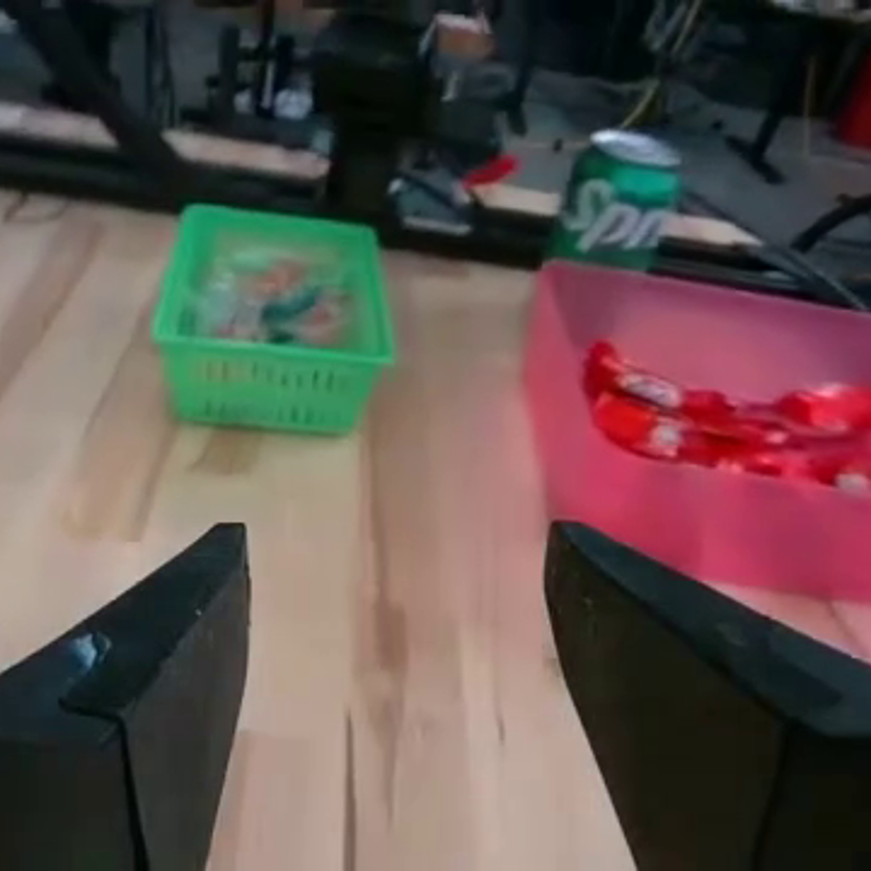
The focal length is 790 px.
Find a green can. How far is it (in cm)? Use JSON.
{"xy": [625, 182], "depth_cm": 45.6}
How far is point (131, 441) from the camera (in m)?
0.374
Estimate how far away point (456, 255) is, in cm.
59.8
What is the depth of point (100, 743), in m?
0.054
